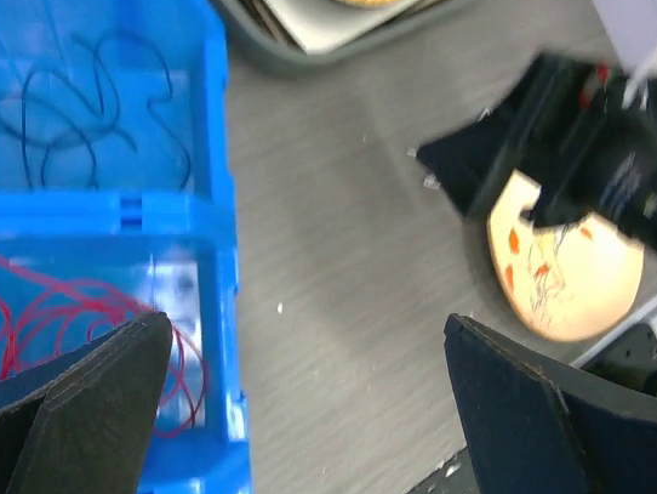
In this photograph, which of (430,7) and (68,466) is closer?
(68,466)

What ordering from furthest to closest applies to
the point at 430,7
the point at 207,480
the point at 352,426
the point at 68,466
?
the point at 430,7 → the point at 352,426 → the point at 207,480 → the point at 68,466

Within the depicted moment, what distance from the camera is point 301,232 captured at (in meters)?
0.400

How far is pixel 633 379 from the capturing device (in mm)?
440

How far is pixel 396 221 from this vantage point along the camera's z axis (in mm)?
435

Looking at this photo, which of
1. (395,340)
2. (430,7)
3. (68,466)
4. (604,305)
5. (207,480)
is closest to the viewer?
(68,466)

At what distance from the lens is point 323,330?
1.288 feet

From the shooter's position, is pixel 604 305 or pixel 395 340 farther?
pixel 604 305

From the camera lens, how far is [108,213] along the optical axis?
0.800ft

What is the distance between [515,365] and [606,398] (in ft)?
0.068

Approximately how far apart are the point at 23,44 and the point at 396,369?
1.229 feet

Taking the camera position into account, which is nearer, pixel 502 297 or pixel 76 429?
pixel 76 429

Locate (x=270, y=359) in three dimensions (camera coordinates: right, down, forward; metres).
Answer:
(-0.046, 0.089, 0.373)

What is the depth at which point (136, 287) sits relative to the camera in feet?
1.122

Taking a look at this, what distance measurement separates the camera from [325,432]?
1.244ft

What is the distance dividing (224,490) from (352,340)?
0.171m

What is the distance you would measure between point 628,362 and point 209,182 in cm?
46.3

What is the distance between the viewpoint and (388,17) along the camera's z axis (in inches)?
16.62

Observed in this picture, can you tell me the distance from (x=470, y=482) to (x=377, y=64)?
391 millimetres

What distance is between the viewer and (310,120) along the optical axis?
0.420 m

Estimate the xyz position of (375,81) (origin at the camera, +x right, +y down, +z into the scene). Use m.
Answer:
(0.043, -0.153, 0.450)

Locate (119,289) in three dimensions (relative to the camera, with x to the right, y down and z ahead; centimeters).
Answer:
(-15.1, 3.1, 33.8)

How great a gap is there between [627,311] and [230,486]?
43.4 centimetres
